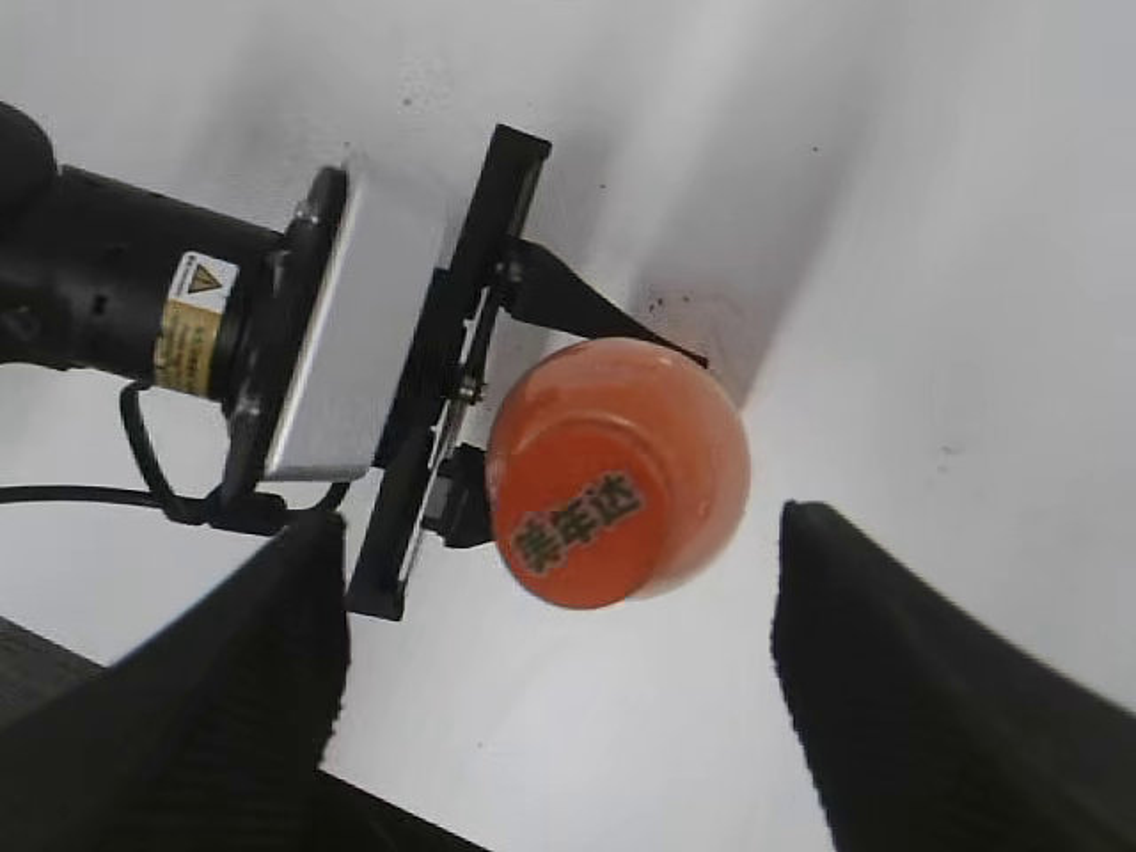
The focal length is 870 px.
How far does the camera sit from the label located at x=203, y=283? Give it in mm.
Estimated at 246 millimetres.
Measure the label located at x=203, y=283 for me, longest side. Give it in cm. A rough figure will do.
4 centimetres or so.
